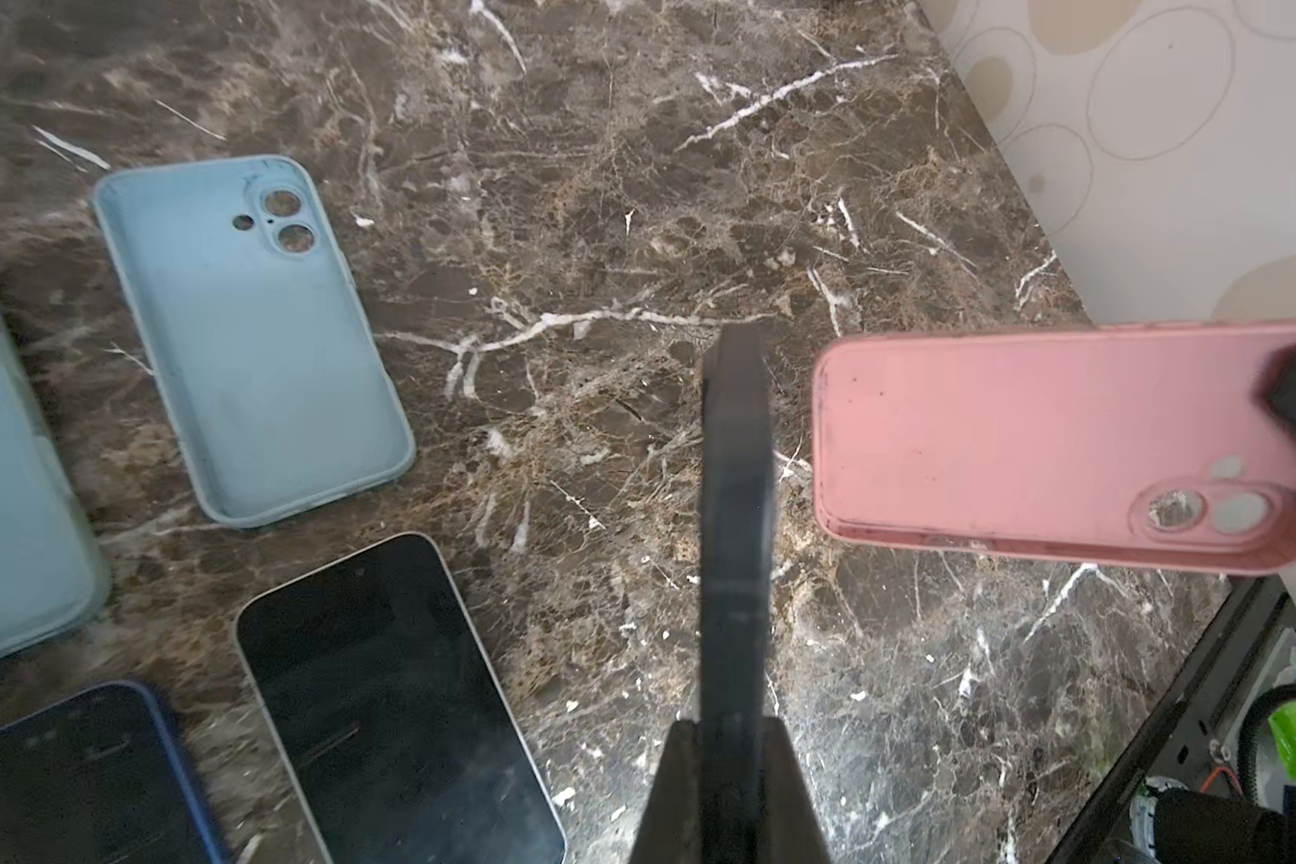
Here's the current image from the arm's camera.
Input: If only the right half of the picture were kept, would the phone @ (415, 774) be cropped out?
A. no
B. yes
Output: B
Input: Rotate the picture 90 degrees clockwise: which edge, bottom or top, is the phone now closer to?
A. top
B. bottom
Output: A
